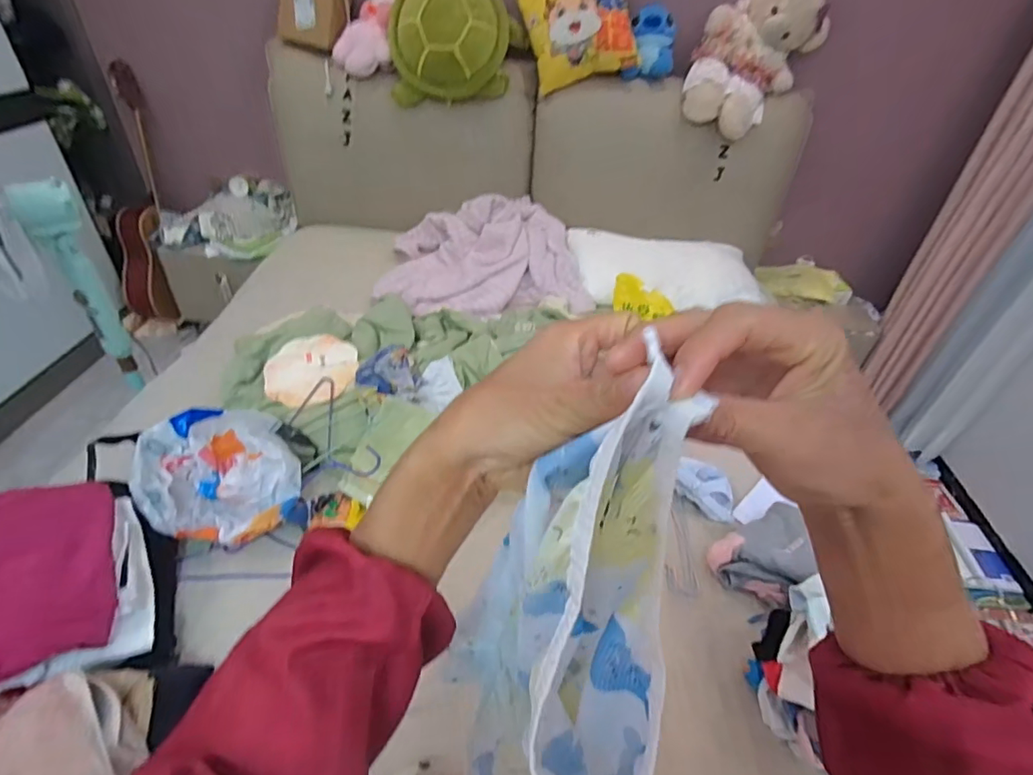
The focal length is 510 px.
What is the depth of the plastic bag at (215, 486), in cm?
89.9
